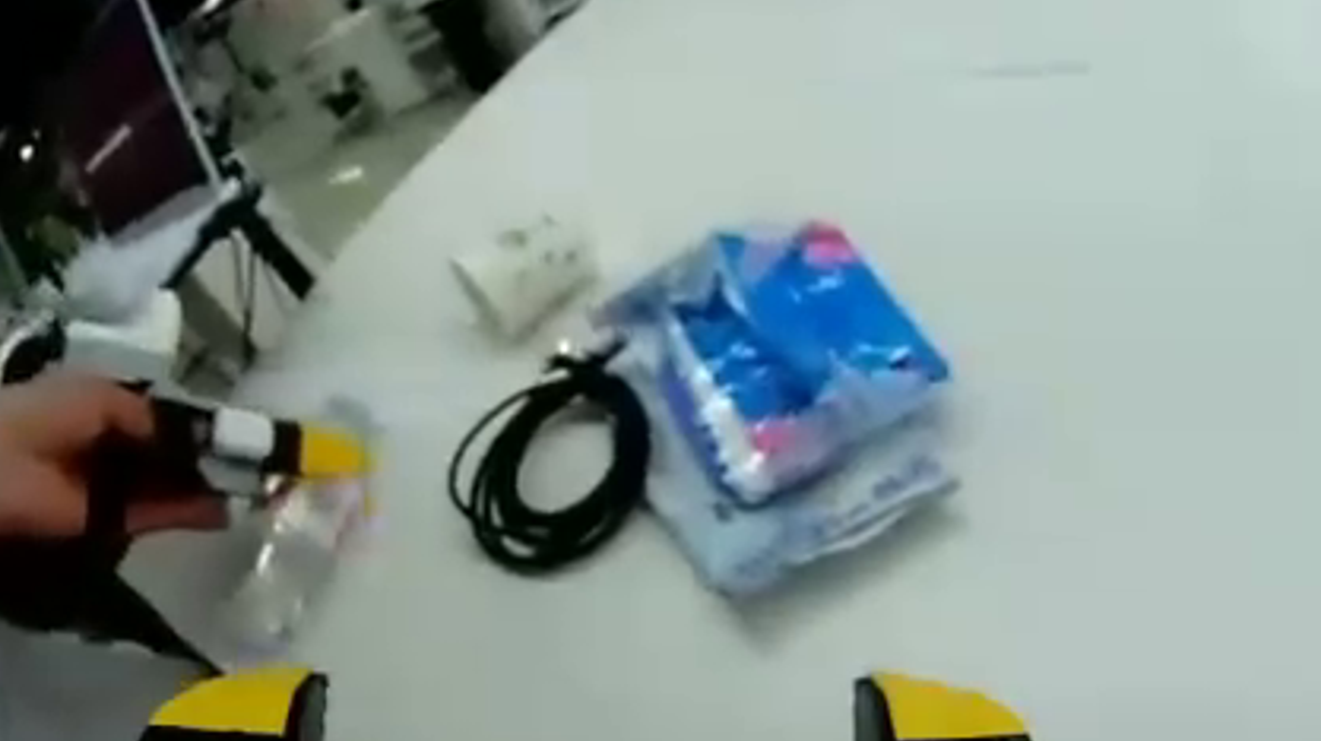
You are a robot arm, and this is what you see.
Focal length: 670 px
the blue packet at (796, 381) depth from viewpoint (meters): 0.272
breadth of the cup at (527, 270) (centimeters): 5.9
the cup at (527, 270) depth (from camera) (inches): 16.3
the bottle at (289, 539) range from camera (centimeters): 40.0
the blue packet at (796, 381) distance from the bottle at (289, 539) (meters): 0.326
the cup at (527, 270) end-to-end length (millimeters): 84
